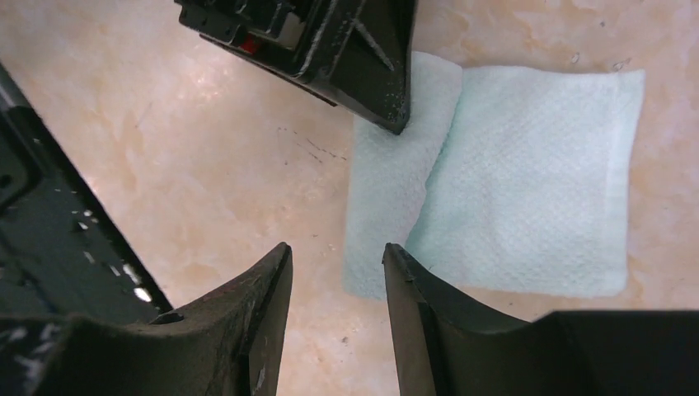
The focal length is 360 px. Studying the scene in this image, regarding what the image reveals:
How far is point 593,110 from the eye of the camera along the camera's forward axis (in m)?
0.186

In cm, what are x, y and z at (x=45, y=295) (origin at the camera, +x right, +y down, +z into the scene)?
(-20.4, 6.4, 23.6)

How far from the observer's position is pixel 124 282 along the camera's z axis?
0.235 metres

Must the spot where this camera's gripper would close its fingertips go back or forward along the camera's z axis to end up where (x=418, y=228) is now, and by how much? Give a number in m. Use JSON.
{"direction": "forward", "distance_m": 0.053}

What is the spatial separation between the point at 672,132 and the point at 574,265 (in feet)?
0.318

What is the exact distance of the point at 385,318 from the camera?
0.226 metres

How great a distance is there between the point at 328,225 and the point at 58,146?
0.185 metres

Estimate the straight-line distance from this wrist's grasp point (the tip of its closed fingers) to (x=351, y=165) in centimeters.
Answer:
7.0

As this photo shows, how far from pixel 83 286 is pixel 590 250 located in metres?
0.313

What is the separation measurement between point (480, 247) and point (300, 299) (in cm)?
11.5

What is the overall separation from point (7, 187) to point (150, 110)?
104 millimetres

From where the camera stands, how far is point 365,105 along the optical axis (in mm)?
142

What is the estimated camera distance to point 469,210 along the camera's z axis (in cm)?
19.6

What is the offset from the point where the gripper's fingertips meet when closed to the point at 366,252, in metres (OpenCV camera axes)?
(0.014, 0.010, 0.062)

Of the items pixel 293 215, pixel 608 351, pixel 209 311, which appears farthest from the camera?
pixel 293 215

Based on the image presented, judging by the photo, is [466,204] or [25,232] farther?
[25,232]

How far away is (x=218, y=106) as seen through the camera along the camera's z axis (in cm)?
21.9

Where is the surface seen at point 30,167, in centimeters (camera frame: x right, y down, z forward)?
(-20.6, -2.1, 22.7)

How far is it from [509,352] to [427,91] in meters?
0.165

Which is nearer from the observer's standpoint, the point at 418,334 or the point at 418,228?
the point at 418,334

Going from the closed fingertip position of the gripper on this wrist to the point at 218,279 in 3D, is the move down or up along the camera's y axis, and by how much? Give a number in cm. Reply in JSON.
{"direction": "down", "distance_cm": 3.1}

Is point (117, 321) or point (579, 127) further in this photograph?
point (117, 321)

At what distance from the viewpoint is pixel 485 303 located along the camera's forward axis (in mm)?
219

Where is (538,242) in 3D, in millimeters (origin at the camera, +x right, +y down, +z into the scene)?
(102, 23, 190)

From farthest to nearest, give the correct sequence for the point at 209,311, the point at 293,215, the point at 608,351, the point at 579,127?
the point at 293,215 → the point at 579,127 → the point at 209,311 → the point at 608,351

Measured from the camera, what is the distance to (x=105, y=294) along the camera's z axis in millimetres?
236

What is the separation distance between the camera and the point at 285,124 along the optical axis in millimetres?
217
